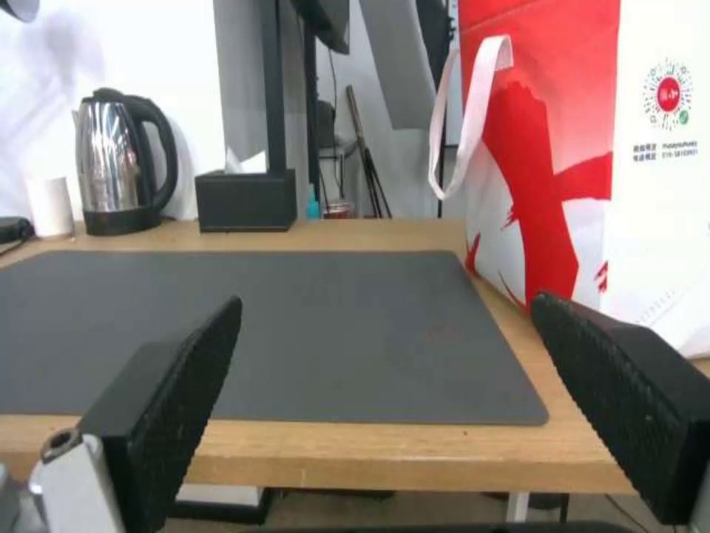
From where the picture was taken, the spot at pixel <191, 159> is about 89.0 cm away.
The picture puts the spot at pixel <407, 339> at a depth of 40.1 cm.
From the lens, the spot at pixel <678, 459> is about 6.6 cm away.
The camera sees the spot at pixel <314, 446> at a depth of 27.1 cm.
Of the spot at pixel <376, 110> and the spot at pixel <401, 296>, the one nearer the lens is the spot at pixel <401, 296>.
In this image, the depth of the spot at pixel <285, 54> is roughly 113.5 cm.
